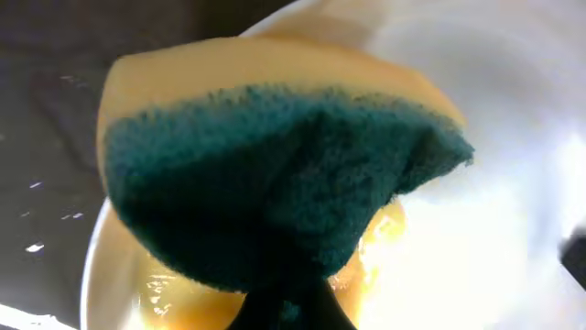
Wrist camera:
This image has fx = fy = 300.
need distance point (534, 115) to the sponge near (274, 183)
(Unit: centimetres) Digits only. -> 9.4
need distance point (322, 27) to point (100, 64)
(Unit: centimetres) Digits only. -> 5.7
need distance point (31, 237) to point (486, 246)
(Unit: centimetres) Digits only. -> 15.6
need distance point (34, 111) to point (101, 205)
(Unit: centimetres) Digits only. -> 2.9
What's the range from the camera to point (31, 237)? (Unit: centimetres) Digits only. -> 8.3
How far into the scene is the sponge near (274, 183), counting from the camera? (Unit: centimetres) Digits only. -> 7.3
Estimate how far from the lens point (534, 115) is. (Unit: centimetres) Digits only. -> 10.1
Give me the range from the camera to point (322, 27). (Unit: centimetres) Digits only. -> 7.7
